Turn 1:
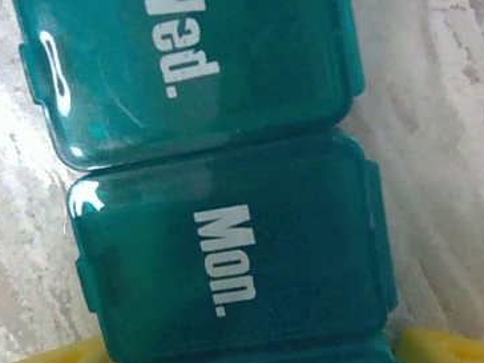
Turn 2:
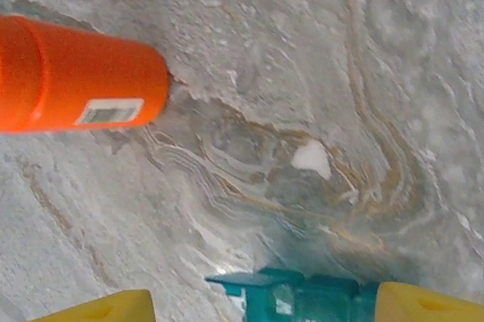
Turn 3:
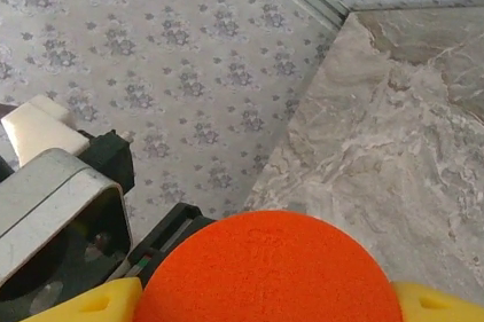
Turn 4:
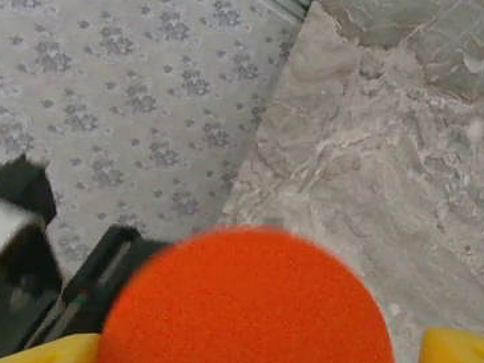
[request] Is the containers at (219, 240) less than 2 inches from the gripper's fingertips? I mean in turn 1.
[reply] yes
